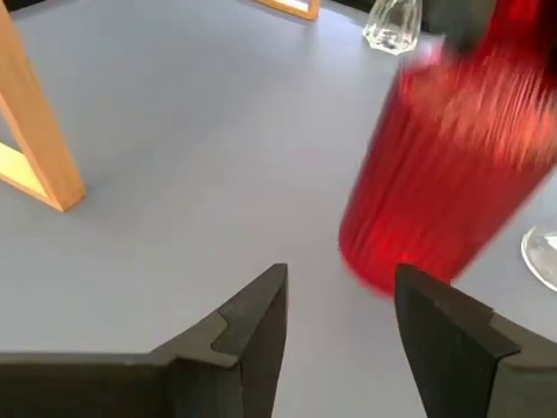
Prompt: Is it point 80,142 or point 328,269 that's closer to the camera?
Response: point 328,269

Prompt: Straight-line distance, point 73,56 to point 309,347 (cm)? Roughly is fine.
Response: 34 cm

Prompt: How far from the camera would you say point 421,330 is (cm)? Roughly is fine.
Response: 8 cm

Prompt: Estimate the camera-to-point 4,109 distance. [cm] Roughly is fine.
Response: 19 cm

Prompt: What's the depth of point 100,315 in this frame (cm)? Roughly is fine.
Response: 21 cm

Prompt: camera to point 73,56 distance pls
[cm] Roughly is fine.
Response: 36 cm

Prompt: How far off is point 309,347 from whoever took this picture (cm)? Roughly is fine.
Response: 20 cm

